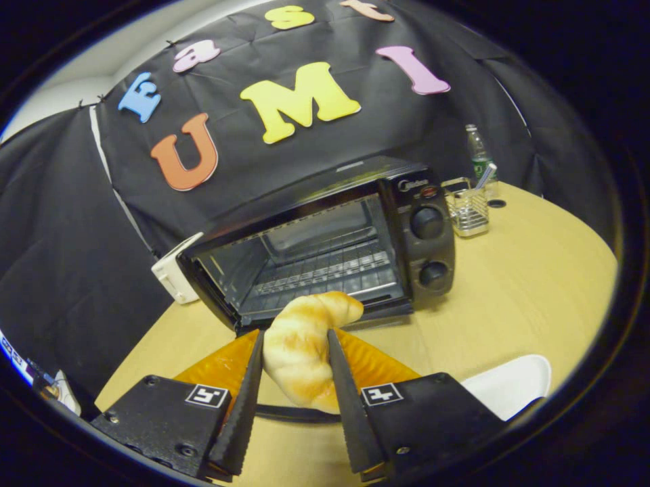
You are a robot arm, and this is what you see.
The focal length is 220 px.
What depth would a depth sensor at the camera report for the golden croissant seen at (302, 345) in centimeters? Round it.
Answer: 11 centimeters
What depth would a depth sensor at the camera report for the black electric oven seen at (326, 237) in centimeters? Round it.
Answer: 48 centimeters
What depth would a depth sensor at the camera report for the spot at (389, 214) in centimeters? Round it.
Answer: 22 centimeters
